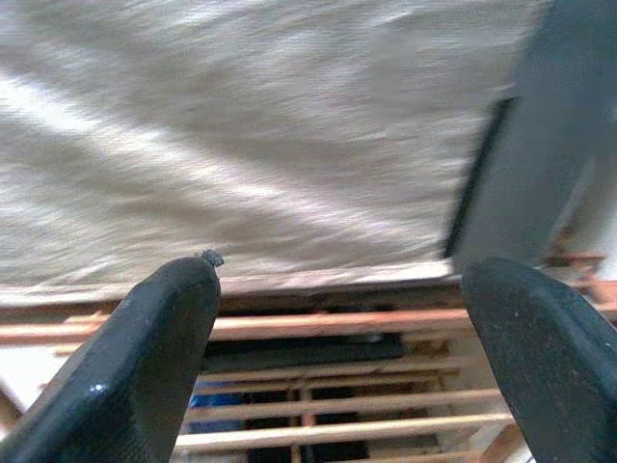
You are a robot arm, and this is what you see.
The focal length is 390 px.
By how much does the camera's distance to pixel (319, 312) exceed its distance to pixel (194, 367)? I need it in metres.
Pixel (319, 312) is farther by 0.227 m.
Is pixel (532, 74) less than 0.5 m out from the lens?
Yep.
Is it pixel (114, 218) or pixel (135, 44) that's farther from the camera?
Pixel (114, 218) is the farther one.
What's the distance from my viewpoint to pixel (249, 147)? I need it in metres.
Close to 0.215 m.
What is the true 3D distance from pixel (114, 218) to pixel (532, 74)? I need it in metres.
Approximately 0.252 m.
Give the depth of pixel (520, 41) relative to the camera. I need it in metres.
0.196 m, roughly.
How far is pixel (194, 367) to pixel (319, 312)? I need it in metres.
0.231 m
Straight-line distance, pixel (135, 44) to pixel (249, 147)? I need it in metres.
They're about 0.071 m apart.
